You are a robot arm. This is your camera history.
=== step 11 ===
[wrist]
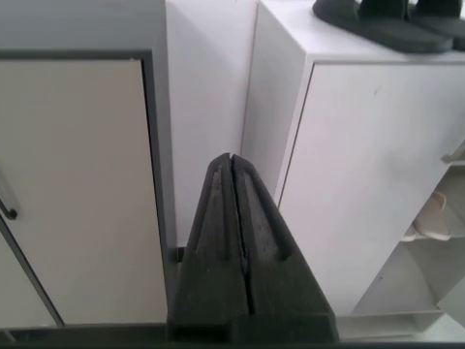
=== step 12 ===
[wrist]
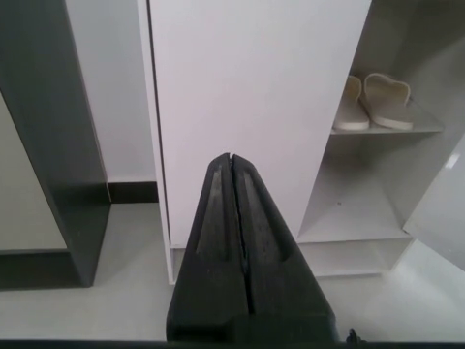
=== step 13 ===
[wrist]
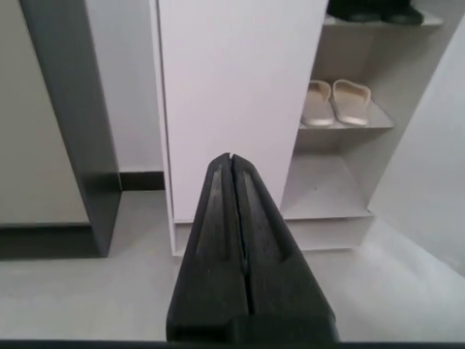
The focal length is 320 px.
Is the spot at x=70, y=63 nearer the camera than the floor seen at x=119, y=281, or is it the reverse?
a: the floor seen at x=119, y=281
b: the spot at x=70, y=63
b
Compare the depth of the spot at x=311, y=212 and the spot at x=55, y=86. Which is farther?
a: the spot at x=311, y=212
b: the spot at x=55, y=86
a
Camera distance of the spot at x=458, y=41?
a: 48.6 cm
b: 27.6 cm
a
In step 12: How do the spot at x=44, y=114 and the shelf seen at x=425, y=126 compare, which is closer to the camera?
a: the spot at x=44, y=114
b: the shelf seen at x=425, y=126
a
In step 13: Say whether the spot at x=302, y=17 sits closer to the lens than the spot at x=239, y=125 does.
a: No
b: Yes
b
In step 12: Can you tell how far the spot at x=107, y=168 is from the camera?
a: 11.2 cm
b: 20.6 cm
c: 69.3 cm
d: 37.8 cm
c
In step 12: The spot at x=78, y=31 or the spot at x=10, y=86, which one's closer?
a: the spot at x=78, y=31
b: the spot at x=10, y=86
b
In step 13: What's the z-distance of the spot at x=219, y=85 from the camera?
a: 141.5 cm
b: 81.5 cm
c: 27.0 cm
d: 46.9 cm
d
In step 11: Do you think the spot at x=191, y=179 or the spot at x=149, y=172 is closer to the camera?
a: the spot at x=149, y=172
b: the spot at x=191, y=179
a
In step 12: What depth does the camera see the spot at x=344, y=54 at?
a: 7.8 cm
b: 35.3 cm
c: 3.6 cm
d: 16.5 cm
b
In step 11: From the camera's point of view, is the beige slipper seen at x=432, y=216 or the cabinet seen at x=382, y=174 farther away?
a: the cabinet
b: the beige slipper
b
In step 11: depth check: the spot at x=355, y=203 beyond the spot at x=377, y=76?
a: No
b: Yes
b
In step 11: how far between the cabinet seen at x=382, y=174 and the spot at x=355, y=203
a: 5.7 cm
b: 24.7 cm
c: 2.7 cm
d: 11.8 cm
a
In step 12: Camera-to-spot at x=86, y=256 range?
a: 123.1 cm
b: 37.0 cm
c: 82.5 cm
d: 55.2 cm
d
